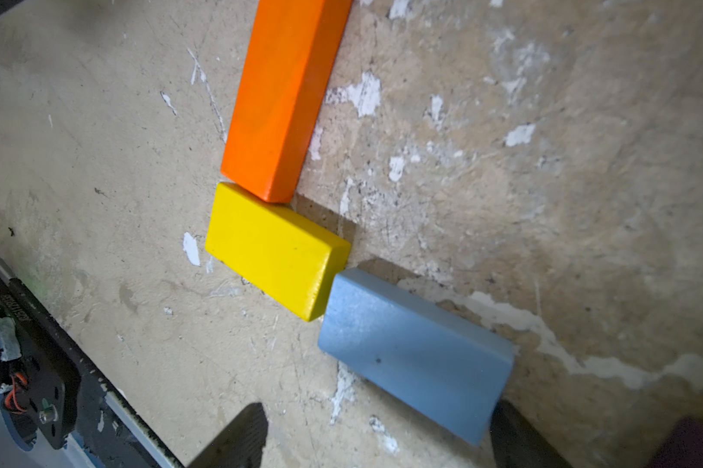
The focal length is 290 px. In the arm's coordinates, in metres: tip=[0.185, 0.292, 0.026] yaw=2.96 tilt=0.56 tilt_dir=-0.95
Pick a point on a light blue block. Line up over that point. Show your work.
Light blue block: pixel (415, 354)
Going straight down, the gripper lands at: (397, 389)
Offset right in the picture ≈ 0.011 m
Offset up in the picture ≈ 0.021 m
Picture right, in the arm's axes = (cos(yaw), sin(yaw)) = (cos(2.96), sin(2.96)) = (-0.984, 0.181)
Picture up, in the arm's axes = (-sin(yaw), cos(yaw)) = (-0.181, -0.984)
Move = offset right × picture right + offset up × picture up = 0.011 × (-0.984, 0.181) + 0.021 × (-0.181, -0.984) = (-0.015, -0.019) m
Goal = tip + move = (0.185, 0.292) + (-0.015, -0.019) = (0.170, 0.273) m
Distance to move = √((-0.015)² + (-0.019)²) = 0.024 m
Lined up before the move (within 0.02 m)? 0.024 ≥ 0.02, so no
